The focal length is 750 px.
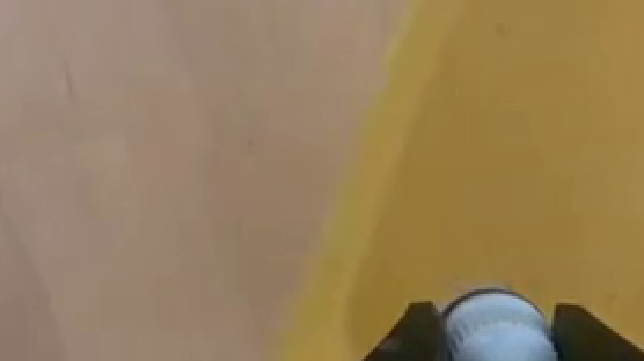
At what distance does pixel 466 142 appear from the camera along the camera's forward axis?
176 millimetres

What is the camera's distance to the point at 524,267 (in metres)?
0.17

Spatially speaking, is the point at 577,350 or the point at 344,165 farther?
the point at 344,165

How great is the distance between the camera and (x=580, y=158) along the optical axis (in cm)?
17.4

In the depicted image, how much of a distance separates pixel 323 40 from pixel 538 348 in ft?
0.35

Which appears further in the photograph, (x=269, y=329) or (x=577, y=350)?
(x=269, y=329)

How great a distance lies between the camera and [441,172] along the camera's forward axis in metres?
0.18

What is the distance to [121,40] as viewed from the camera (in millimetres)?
182

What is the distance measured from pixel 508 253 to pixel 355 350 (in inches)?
1.72

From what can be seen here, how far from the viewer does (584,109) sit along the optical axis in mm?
174

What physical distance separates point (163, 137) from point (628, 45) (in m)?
0.11

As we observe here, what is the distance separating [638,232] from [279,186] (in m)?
0.09

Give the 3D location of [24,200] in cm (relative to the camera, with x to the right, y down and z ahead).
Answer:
(-6.8, 0.5, 18.4)

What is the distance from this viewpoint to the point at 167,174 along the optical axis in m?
0.18

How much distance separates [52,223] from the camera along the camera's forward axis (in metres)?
0.18

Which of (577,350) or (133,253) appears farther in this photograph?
(133,253)

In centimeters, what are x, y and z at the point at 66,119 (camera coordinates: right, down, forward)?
(-5.8, -1.4, 18.3)

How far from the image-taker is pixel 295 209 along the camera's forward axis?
17.9 cm

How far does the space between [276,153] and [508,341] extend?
100 millimetres

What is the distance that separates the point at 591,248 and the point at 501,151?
33mm

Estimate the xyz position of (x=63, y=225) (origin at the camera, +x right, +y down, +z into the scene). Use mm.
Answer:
(-59, 11, 184)
